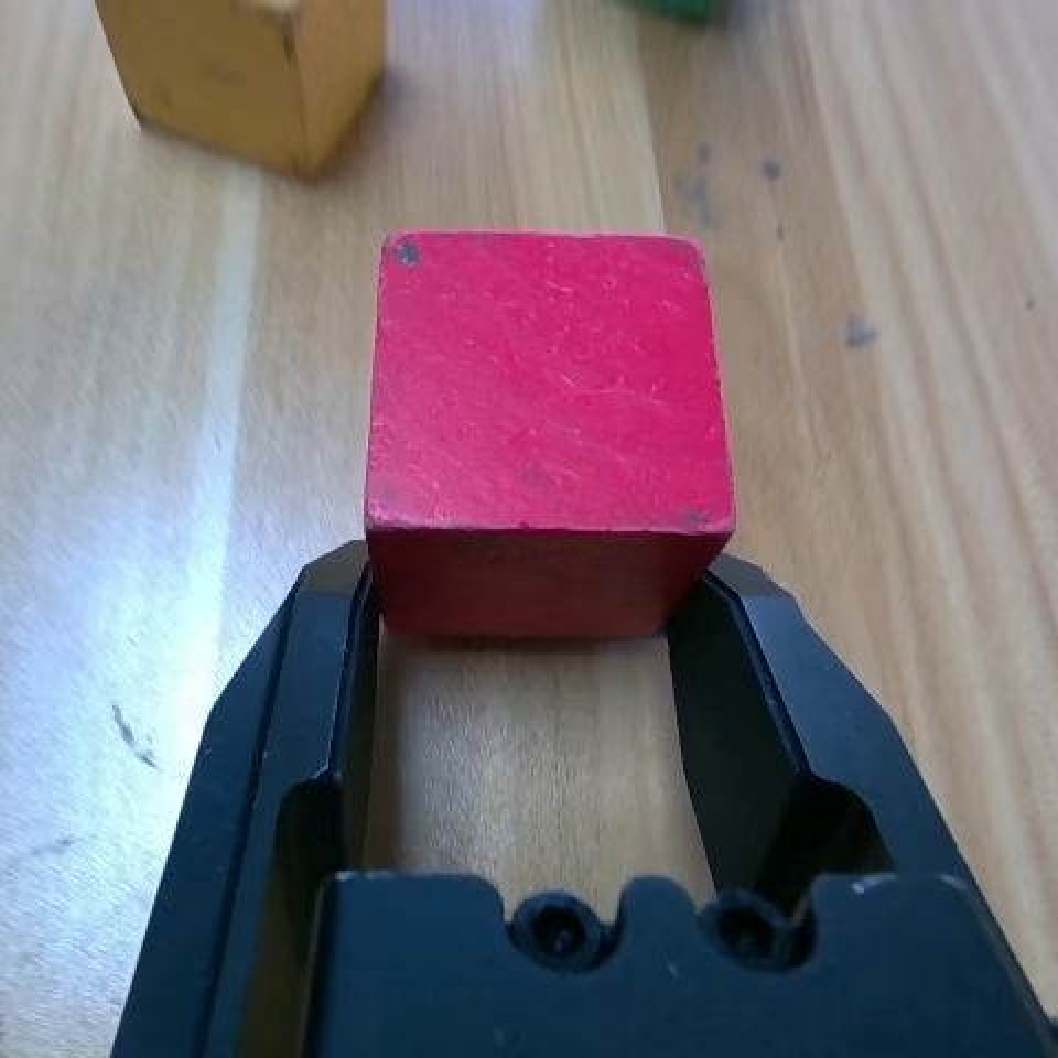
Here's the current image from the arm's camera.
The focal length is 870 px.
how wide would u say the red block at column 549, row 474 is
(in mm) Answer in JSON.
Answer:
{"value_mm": 41}
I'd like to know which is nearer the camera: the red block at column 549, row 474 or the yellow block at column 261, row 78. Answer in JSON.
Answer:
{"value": "red block"}
